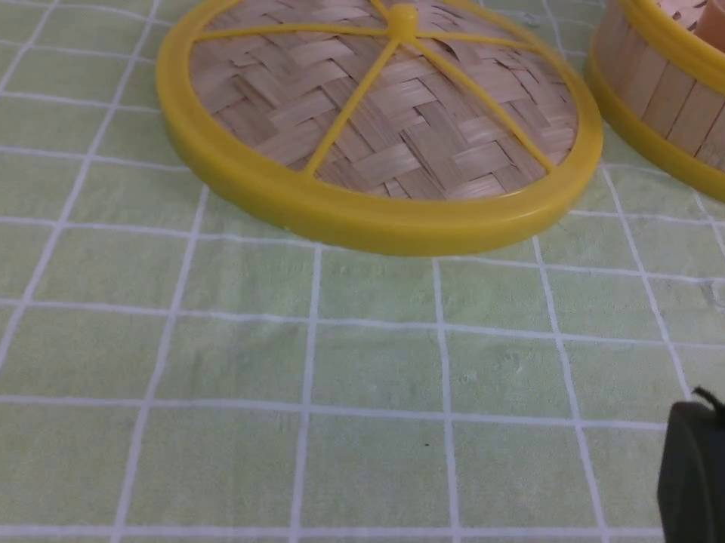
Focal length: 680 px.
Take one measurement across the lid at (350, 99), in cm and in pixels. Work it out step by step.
Actual span: about 18.6 cm
Endpoints: (199, 99), (572, 99)
Span in pixels = 572 - 199 = 373 px
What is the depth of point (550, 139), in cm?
32.9
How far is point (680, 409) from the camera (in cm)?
11.2
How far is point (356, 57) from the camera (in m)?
0.312
